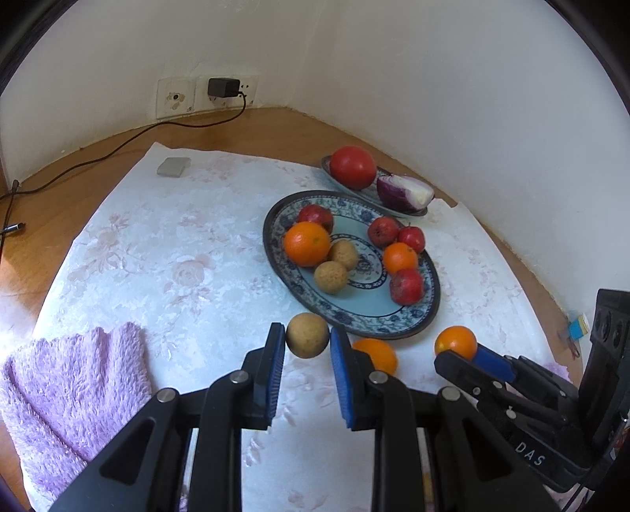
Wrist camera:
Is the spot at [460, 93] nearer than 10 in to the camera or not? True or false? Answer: false
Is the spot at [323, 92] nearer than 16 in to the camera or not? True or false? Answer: false
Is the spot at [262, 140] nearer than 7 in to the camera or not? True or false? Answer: false
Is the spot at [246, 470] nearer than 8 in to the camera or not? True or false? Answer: true
